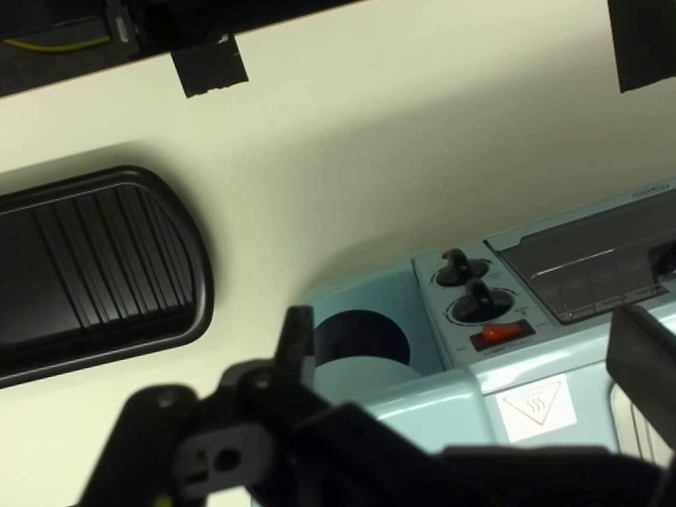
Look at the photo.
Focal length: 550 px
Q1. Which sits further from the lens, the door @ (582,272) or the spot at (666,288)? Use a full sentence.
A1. Between the spot at (666,288) and the door @ (582,272), the one lying at greater depth is the door @ (582,272).

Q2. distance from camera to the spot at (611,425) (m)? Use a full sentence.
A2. The distance between the lens and the spot at (611,425) is 0.280 m.

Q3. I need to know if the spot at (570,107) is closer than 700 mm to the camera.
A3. Yep.

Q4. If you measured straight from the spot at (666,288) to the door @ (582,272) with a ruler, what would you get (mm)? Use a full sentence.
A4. A straight line from the spot at (666,288) to the door @ (582,272) would be 51 mm long.

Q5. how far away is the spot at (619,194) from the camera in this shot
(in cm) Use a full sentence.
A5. The distance between the lens and the spot at (619,194) is 44.8 cm.

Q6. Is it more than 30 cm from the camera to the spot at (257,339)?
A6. Yep.

